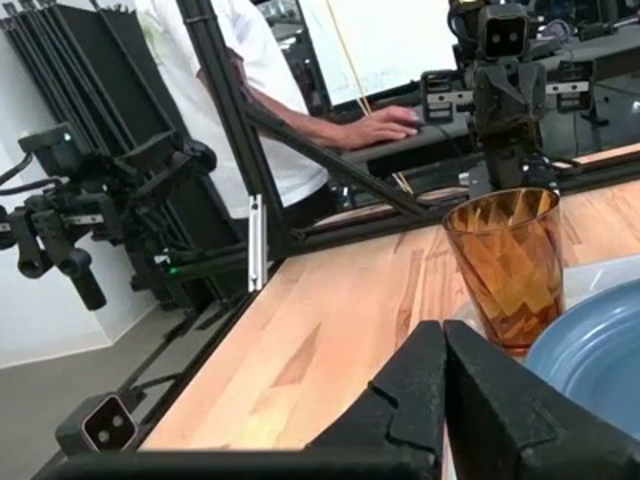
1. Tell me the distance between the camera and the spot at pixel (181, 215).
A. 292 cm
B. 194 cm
A. 292 cm
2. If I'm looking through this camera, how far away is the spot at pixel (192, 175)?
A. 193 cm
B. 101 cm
B. 101 cm
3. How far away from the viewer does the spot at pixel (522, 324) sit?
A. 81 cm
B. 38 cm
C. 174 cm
B. 38 cm
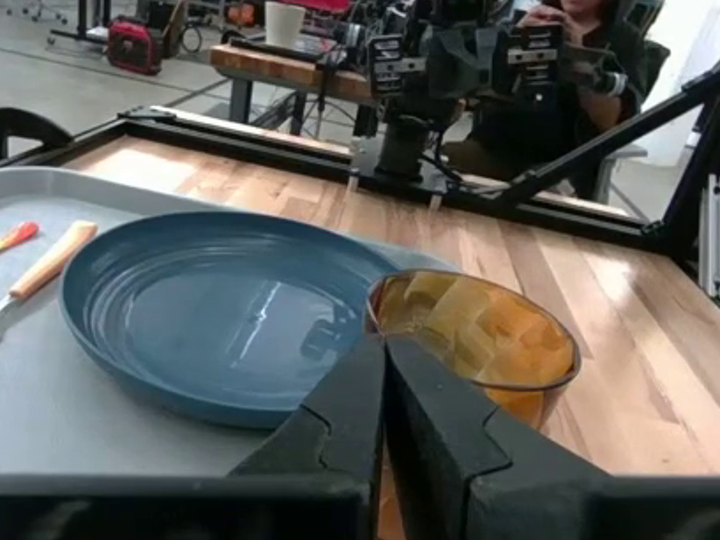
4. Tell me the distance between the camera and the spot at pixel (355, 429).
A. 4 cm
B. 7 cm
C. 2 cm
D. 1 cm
B. 7 cm
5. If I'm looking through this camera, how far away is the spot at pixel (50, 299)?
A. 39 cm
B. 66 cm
A. 39 cm
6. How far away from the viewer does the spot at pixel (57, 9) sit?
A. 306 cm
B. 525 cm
B. 525 cm
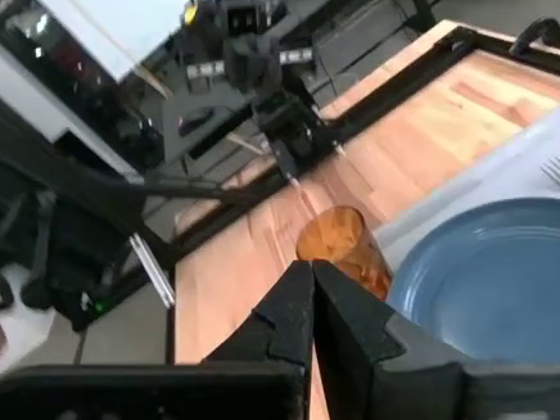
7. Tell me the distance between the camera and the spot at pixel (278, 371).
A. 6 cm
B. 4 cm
B. 4 cm
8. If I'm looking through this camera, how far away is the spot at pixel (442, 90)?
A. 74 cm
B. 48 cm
A. 74 cm
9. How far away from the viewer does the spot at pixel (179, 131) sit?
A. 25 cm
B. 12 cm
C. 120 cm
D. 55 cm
C. 120 cm
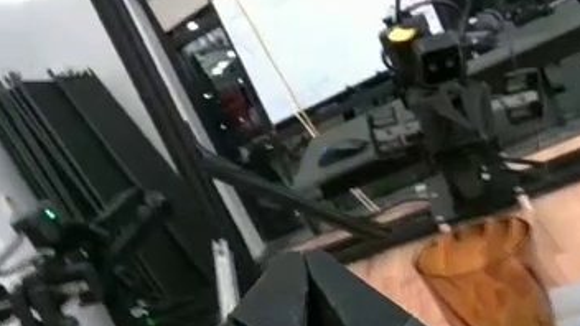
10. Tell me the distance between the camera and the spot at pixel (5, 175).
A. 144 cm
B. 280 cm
B. 280 cm
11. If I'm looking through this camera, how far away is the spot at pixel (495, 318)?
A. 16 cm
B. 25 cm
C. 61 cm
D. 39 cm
D. 39 cm
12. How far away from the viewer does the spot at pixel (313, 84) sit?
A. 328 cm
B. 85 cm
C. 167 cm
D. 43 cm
A. 328 cm
